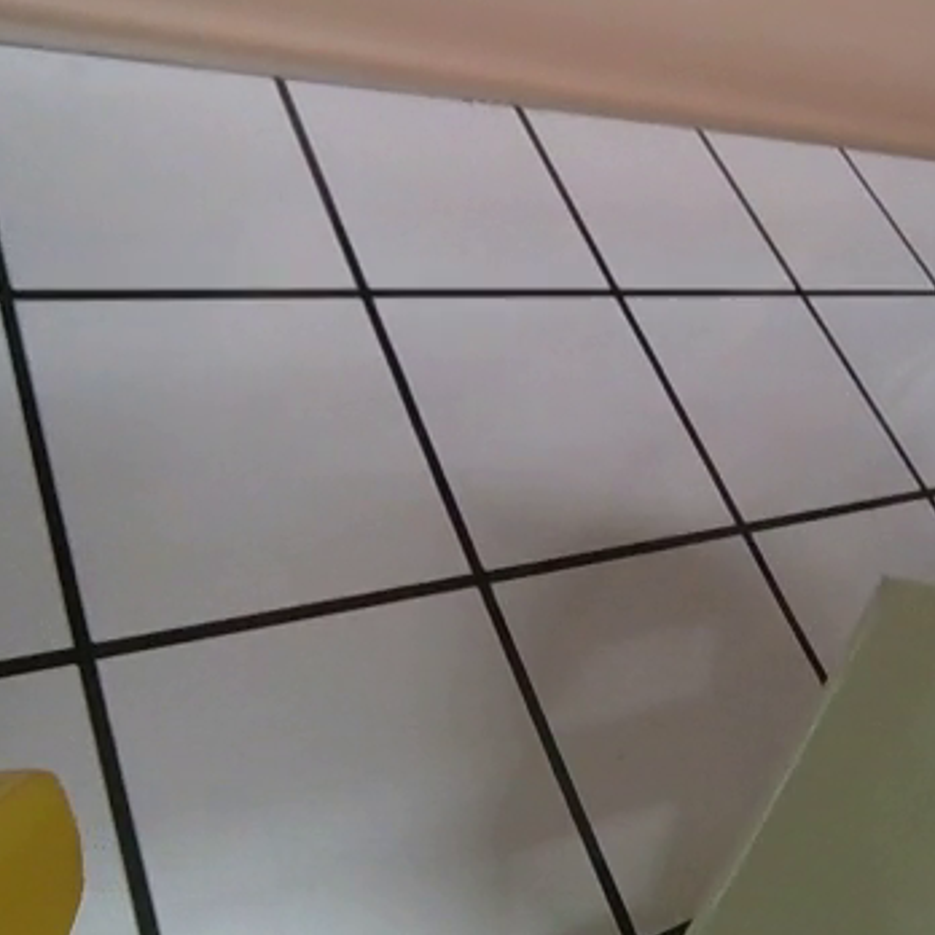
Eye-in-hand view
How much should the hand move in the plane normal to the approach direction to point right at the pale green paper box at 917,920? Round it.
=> 5 cm to the right; 7 cm down.
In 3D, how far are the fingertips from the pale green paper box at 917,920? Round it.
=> 9 cm.
